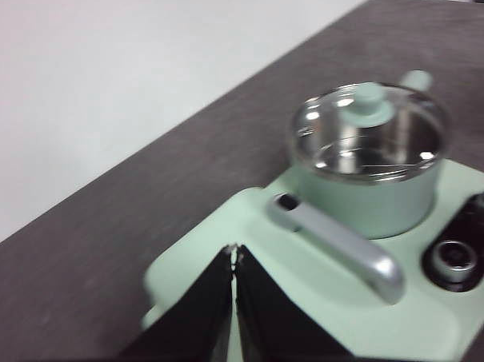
<question>What's the horizontal offset of the lid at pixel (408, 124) from the tool tip in this view (cm)? Roughly is fine.</question>
<answer>20 centimetres right</answer>
<question>What advance is still needed to bring the fingertips level with the lid (cm)? Roughly is fine.</question>
<answer>30 centimetres</answer>
